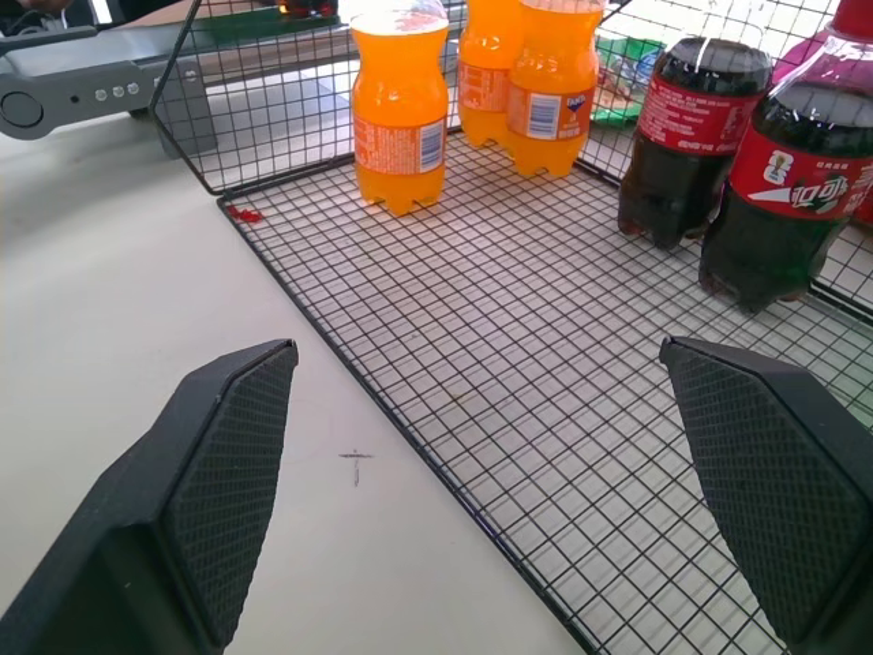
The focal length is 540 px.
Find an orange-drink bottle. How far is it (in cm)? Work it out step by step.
Position in the image: (553, 78)
Edges: (511, 81), (593, 90)
Span in pixels = sqrt((593 - 511)^2 + (90 - 81)^2) = 82 px
True span ≈ 5.8 cm
Distance = focal length * true span / span in pixels = 540 * 5.8 / 82 = 38.2 cm
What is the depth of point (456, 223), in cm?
37.4
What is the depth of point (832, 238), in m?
0.278
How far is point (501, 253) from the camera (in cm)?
35.0
